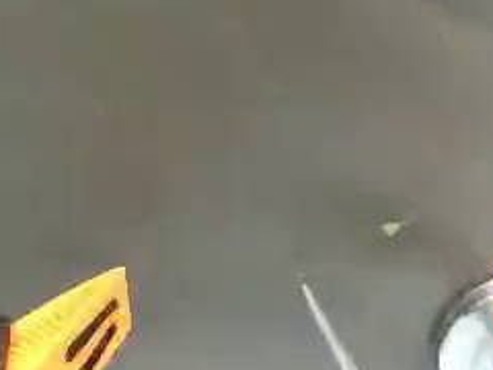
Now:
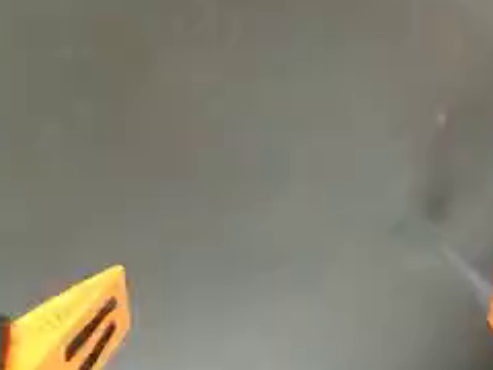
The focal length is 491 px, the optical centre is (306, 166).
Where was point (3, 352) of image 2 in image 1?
on the gripper
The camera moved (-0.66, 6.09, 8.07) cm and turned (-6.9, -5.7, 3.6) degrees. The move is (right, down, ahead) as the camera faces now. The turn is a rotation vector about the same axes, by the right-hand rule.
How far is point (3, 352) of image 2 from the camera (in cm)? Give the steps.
Same point in image 1: it moves with the camera, so can't triangulate
Estimated depth ≈ 12.1 cm
